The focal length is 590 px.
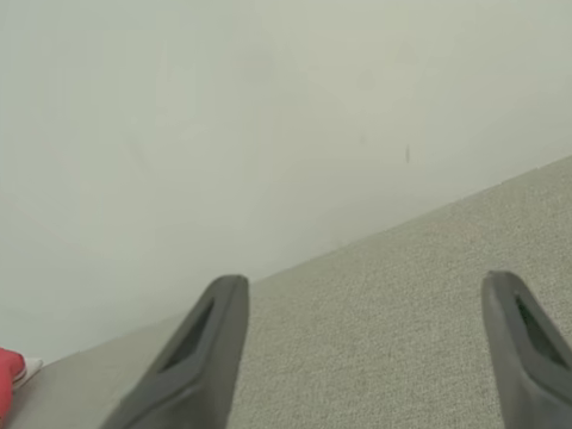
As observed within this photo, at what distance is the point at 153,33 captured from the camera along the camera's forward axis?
2.063 ft

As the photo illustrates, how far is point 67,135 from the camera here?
0.706 m

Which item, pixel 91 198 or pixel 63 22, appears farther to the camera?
pixel 91 198

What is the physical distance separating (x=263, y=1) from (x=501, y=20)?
0.732 feet

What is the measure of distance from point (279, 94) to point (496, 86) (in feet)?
0.713

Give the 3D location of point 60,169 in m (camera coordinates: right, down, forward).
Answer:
(-0.255, -0.049, 0.729)

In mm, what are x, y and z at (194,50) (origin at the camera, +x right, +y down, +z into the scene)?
(-87, -162, 624)

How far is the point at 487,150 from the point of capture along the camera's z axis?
58.1cm

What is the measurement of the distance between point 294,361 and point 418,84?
1.089 ft

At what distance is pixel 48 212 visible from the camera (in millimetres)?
762

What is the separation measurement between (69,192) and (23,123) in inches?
3.46

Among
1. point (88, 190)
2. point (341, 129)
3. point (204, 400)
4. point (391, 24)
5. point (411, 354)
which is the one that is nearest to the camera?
point (204, 400)

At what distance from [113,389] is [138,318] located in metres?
0.328

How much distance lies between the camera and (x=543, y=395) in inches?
2.99

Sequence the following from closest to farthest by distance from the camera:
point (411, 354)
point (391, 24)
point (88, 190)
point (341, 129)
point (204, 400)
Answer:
point (204, 400) → point (411, 354) → point (391, 24) → point (341, 129) → point (88, 190)

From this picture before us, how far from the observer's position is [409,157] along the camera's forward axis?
0.608m

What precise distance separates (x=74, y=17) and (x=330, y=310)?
1.418ft

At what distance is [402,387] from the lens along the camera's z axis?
28.3cm

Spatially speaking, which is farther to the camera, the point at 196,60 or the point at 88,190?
the point at 88,190

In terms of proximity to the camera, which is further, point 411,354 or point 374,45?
point 374,45

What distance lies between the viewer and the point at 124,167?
0.705 metres

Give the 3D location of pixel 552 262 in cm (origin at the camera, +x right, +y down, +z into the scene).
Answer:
(14.6, 2.5, 30.1)

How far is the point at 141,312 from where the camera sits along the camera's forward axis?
0.791 meters
